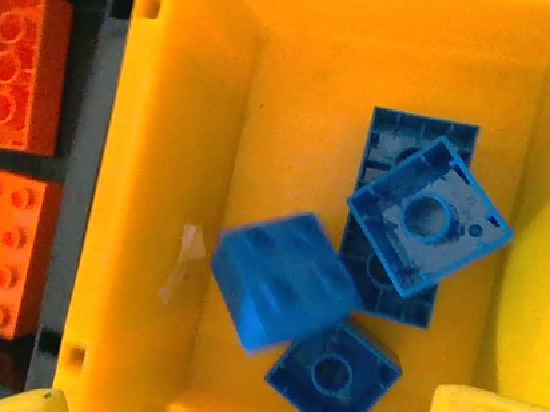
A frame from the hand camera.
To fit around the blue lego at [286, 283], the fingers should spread 38 millimeters.
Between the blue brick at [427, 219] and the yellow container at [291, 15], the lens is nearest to the blue brick.
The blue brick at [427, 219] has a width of 32 millimeters.
